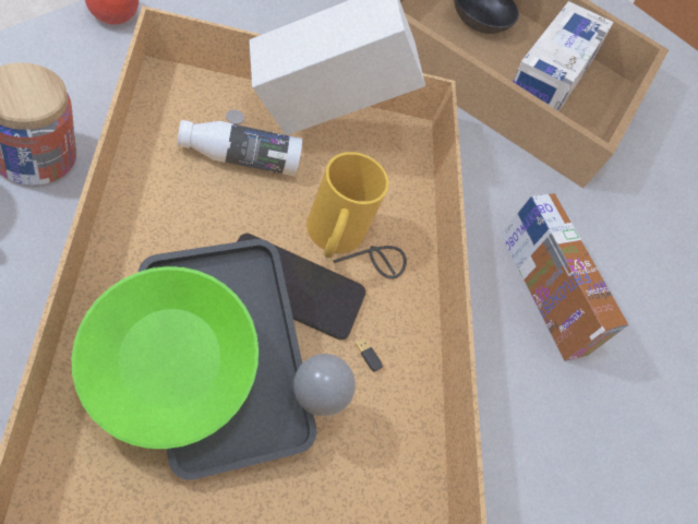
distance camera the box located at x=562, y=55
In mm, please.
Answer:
About 982 millimetres
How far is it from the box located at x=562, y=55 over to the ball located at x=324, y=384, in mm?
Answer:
About 653 millimetres
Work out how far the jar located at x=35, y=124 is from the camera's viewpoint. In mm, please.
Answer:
About 658 millimetres
